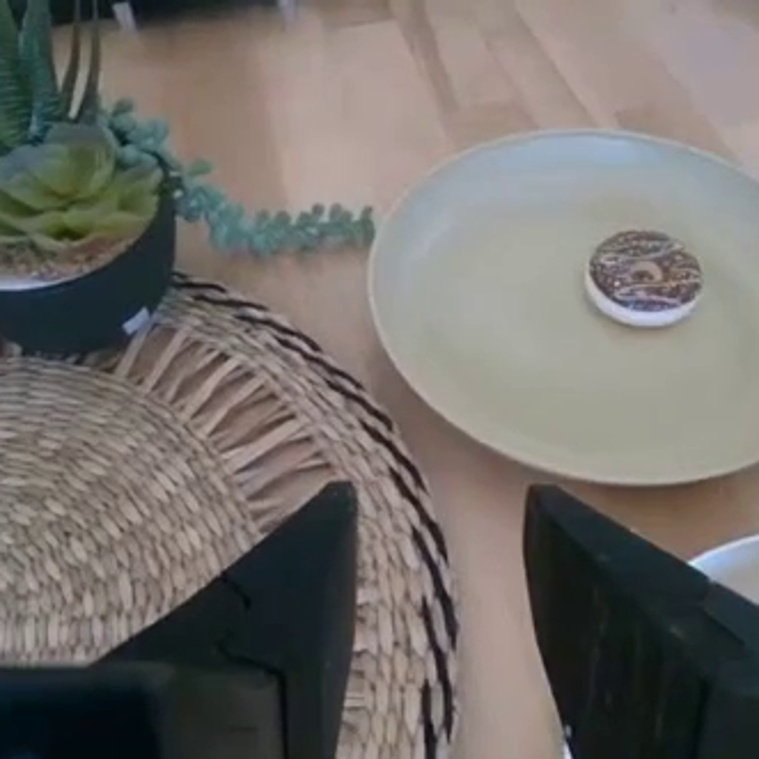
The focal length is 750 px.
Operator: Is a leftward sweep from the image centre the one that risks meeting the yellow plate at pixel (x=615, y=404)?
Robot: no
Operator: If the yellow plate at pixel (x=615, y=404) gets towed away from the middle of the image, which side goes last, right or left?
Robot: left
